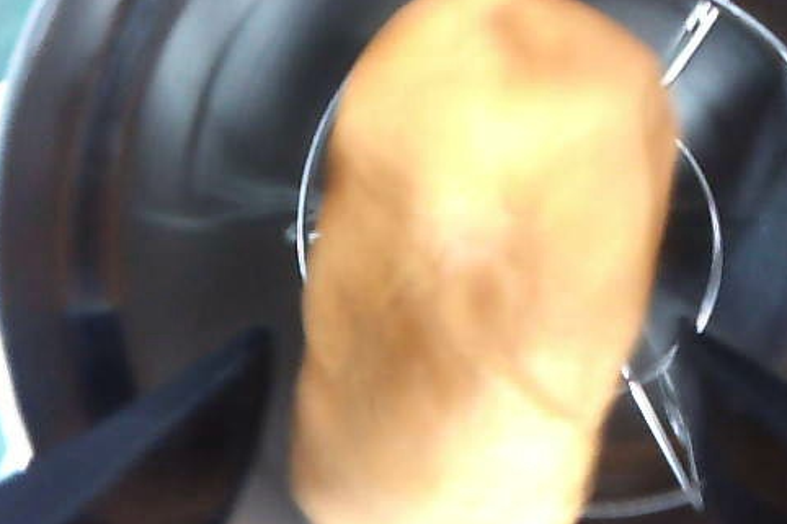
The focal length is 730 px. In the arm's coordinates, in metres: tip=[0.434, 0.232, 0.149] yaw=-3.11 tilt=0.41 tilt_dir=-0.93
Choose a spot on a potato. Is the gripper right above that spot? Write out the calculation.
Potato: at (482, 266)
Going straight down, the gripper lands at: (477, 349)
Gap right in the picture ~ 0.007 m
Gap up in the picture ~ 0.019 m
Picture right, in the arm's axes = (cos(yaw), sin(yaw)) = (cos(-3.11), sin(-3.11)) = (-1.000, -0.032)
Picture up, in the arm's axes = (-sin(yaw), cos(yaw)) = (0.032, -1.000)
Move = gap right * picture right + gap up * picture up = 0.007 * (-1.000, -0.032) + 0.019 * (0.032, -1.000) = (-0.006, -0.019) m
Goal = tip + move = (0.434, 0.232) + (-0.006, -0.019) = (0.428, 0.213) m
Distance to move = sqrt((-0.006)**2 + (-0.019)**2) = 0.01992 m
Lined up (within 0.02 m)? 0.01992 < 0.02, so yes
